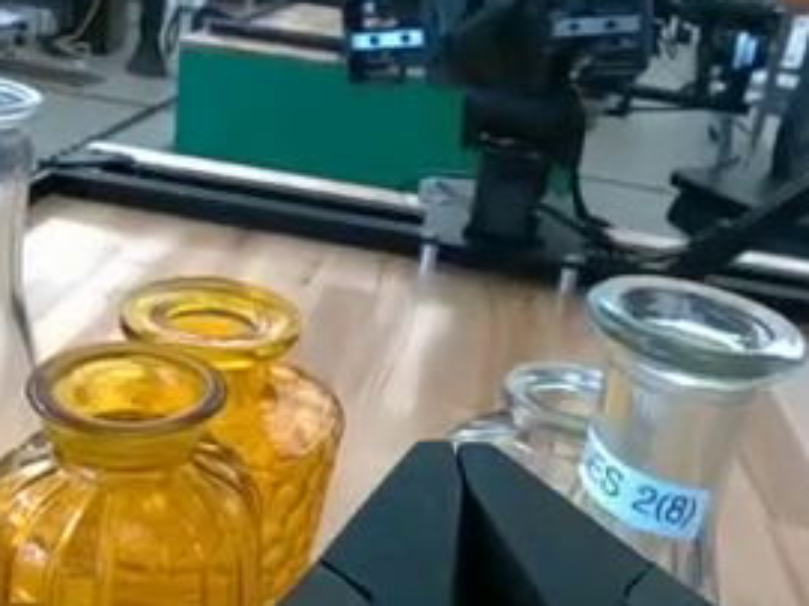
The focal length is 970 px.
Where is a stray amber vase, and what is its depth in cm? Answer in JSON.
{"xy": [228, 320], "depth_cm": 24.0}
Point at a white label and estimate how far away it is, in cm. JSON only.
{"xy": [658, 505], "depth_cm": 15.3}
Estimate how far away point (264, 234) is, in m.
0.77
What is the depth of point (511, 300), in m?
0.70
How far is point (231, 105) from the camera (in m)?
1.73
